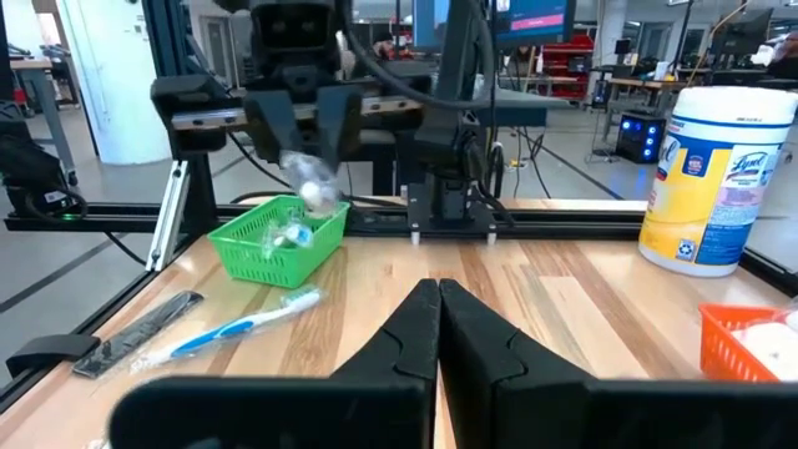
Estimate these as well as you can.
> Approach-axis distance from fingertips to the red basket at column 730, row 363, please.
14.9 centimetres.
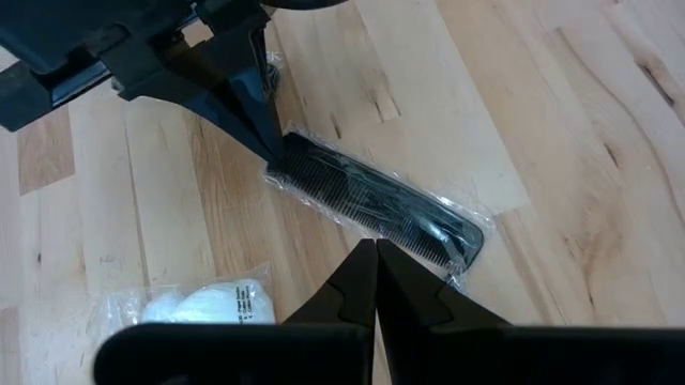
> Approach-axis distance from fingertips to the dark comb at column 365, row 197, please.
8.4 centimetres.
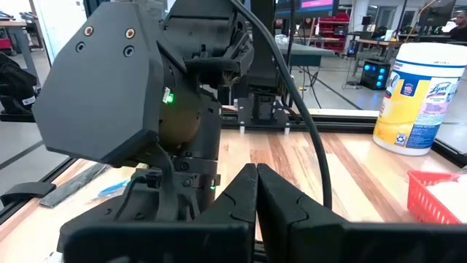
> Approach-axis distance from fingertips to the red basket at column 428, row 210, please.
14.6 centimetres.
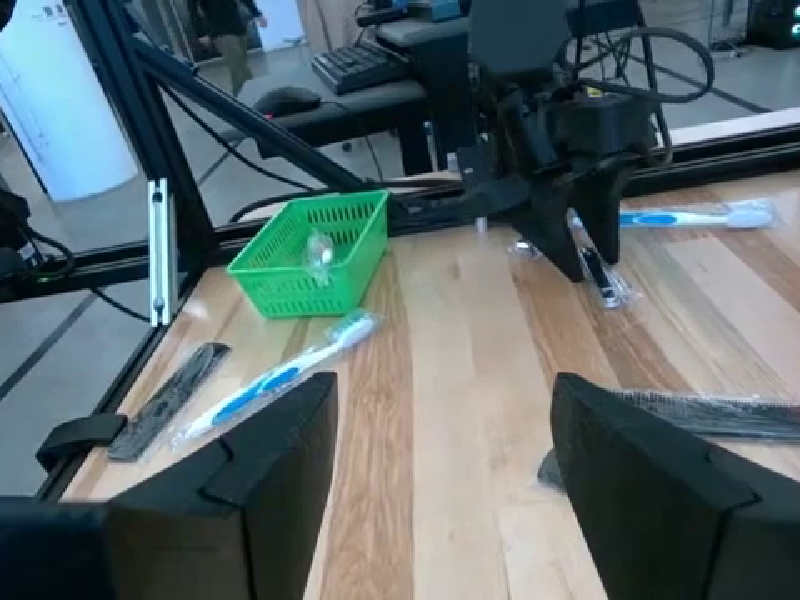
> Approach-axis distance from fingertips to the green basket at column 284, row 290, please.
33.2 centimetres.
